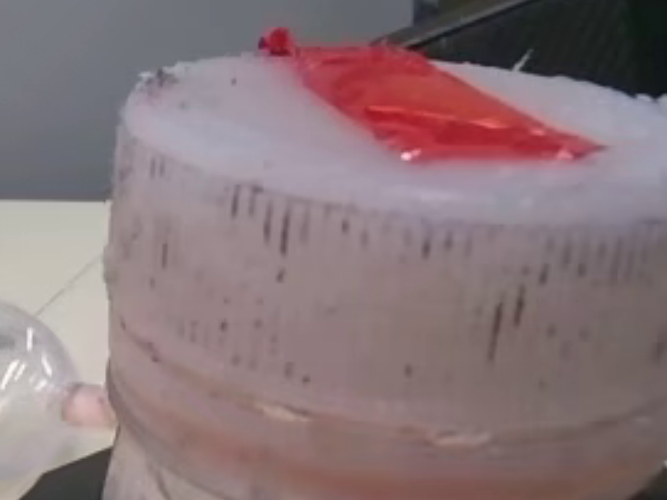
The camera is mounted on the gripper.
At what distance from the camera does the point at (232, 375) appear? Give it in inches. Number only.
2.3
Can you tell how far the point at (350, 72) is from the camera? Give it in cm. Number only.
7.4
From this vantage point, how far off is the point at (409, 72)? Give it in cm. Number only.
7.5
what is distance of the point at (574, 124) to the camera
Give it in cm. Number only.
6.8
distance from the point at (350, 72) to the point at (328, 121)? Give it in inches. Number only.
0.5
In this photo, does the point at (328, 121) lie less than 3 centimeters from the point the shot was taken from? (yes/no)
No.
